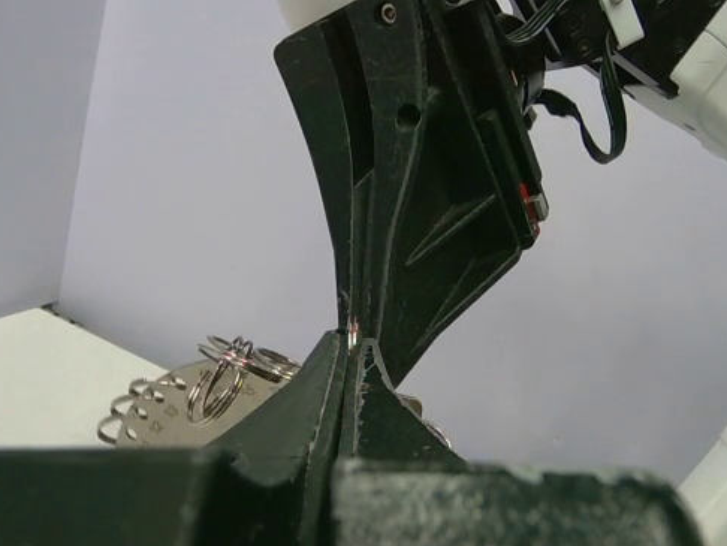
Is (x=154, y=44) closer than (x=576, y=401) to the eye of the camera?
No

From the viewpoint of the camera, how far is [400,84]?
17.7cm

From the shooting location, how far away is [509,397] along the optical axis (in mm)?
701

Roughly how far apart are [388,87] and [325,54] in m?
0.026

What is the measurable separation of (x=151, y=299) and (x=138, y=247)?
76 mm

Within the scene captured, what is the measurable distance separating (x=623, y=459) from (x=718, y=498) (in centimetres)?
34.8

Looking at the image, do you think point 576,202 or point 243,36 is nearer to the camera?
point 576,202

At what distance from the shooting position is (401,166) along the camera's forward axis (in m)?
0.173

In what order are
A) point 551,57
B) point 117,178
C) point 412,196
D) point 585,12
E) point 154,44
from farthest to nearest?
point 117,178, point 154,44, point 551,57, point 585,12, point 412,196

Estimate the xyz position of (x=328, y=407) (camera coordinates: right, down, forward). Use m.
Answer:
(-0.006, 0.022, 0.096)

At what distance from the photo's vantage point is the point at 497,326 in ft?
2.259

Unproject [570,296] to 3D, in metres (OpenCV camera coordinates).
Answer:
(0.232, 0.027, 0.656)

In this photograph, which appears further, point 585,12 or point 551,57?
point 551,57

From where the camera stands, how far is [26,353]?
0.720m

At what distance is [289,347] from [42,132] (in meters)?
0.416

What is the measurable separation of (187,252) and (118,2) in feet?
1.090

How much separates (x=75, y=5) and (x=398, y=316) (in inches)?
29.25

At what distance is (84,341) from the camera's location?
0.785 metres

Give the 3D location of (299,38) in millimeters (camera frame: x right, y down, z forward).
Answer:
(-21, -77, 194)

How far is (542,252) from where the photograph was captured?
65.5cm

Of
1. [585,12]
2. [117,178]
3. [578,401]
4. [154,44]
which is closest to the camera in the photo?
[585,12]

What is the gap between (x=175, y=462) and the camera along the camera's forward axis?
0.034 m

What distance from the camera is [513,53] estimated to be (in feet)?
0.801
